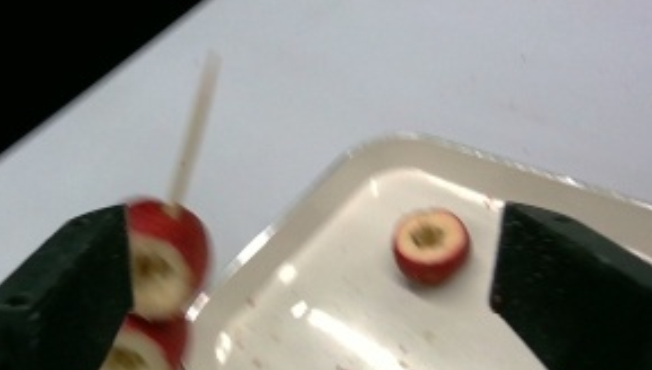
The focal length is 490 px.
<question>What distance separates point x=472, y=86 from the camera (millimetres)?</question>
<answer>Roughly 281mm from the viewpoint.</answer>
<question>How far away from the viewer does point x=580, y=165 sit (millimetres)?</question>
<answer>Somewhere near 221mm.</answer>
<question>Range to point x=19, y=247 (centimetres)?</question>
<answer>It's about 32.1cm away.</answer>
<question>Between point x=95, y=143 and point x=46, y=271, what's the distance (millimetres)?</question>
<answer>About 361mm, straight-line.</answer>
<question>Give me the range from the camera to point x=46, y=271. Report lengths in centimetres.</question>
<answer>Looks like 6.6cm.</answer>
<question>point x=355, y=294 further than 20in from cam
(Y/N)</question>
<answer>N</answer>
